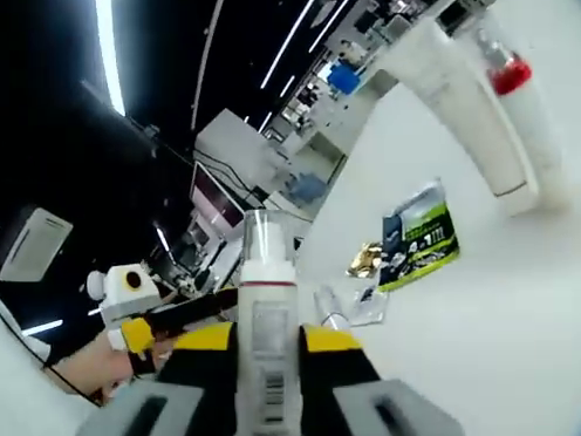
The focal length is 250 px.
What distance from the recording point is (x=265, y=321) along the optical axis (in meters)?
0.10

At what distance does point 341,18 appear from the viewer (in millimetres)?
4265

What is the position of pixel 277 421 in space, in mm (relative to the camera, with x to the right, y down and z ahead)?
(-4, 93, 84)

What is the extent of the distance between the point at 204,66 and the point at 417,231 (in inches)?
147.57

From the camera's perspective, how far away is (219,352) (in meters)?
0.08

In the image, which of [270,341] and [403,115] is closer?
[270,341]

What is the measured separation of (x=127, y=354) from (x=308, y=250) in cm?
46.9

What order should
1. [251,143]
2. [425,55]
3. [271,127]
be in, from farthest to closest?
[271,127] > [251,143] > [425,55]

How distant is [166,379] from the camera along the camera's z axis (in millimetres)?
58

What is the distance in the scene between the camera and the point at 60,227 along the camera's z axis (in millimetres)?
1869

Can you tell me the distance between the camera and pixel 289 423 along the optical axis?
85mm

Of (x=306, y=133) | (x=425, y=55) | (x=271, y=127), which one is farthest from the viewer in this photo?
(x=271, y=127)

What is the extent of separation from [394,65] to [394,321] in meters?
0.24

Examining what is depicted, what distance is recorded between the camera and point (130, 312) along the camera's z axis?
0.735 ft

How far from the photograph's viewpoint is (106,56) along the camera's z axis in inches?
45.85

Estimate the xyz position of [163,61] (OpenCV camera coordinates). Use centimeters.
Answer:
(-152.0, -194.9, 227.8)

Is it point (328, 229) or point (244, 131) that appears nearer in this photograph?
point (328, 229)

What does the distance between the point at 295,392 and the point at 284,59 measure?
20.362ft

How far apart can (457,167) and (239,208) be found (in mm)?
542

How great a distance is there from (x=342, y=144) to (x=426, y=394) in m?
3.10

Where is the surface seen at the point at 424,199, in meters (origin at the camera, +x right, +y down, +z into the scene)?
(0.196, -0.026, 0.319)

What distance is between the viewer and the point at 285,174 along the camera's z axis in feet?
14.24

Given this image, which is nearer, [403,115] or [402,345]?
[402,345]
